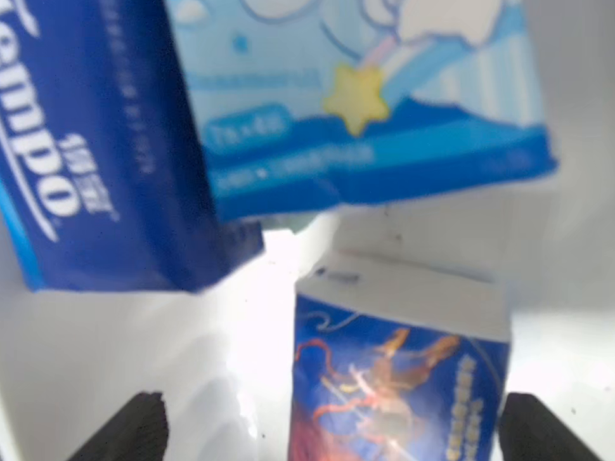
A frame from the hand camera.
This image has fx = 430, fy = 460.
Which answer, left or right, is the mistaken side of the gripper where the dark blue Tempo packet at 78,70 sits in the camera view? Right.
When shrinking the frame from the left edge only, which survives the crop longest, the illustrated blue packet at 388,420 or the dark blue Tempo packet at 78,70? The illustrated blue packet.
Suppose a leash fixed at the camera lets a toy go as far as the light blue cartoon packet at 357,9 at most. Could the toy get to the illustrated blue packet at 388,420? No.
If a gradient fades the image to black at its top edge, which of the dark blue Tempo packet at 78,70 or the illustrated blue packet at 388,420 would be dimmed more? The dark blue Tempo packet.
